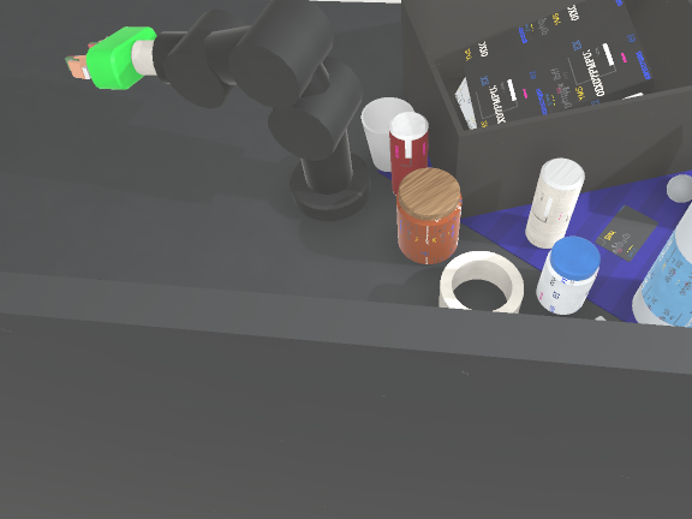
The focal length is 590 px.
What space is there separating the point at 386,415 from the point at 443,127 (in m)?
0.552

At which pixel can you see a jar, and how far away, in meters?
(428, 215), 0.726 meters

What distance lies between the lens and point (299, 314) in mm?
248

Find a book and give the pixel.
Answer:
(558, 63)

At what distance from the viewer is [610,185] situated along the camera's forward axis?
856 mm

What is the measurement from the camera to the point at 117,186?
957 millimetres

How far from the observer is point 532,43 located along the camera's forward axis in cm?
83.2

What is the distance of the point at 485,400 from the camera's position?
0.269m

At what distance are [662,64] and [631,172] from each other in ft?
0.693

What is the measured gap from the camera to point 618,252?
0.795 metres

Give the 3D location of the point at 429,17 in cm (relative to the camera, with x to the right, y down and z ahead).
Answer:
(12.9, -37.4, 90.6)

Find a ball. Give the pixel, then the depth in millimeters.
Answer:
(681, 189), 803 millimeters

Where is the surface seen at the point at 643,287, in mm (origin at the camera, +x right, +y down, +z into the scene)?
(368, 35, 712)

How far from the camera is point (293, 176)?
34.92 inches

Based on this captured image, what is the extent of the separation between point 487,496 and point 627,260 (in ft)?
1.598

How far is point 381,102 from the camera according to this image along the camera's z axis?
0.879m

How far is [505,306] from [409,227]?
0.515 feet
